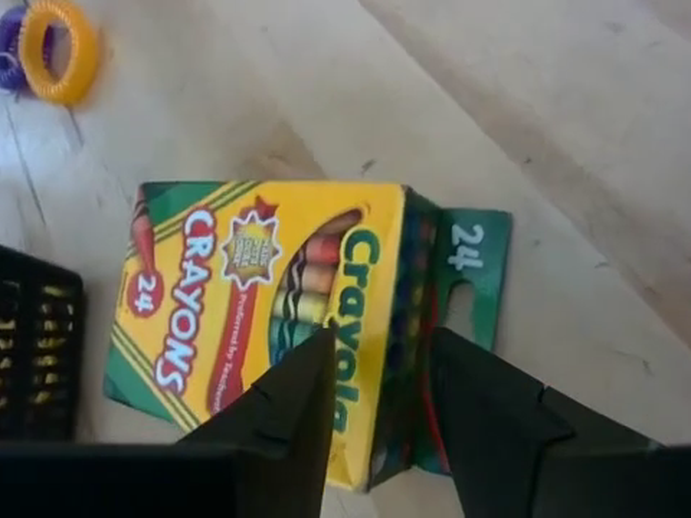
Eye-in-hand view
Question: Between the spot at pixel x=151, y=333 and the spot at pixel x=507, y=374, how far is it? Measure in mm. A rough figure will do. Answer in a sentence.
Answer: I'd say 108mm.

Question: The spot at pixel x=563, y=413 is it farther from camera than the spot at pixel x=346, y=433?
Answer: Nope

Question: Which is the closer of the two, the box near x=272, y=324 or the spot at pixel x=5, y=364? Tell me briefly.
Answer: The box near x=272, y=324, I think.

Question: 300mm — is the spot at pixel x=121, y=110 closer than that to the camera?
Answer: Yep

Question: i need the depth for the spot at pixel x=507, y=374
Measure in mm. A rough figure will do. Tell me briefly.
Answer: 80mm.

Question: Say the depth of the spot at pixel x=151, y=333. Measure in mm. A rough figure will do. Answer in a sentence.
Answer: The spot at pixel x=151, y=333 sits about 143mm away.

Question: Depth to the spot at pixel x=346, y=282, please. Measure in mm. A rough figure will do. Answer in a sentence.
Answer: It's about 114mm away.

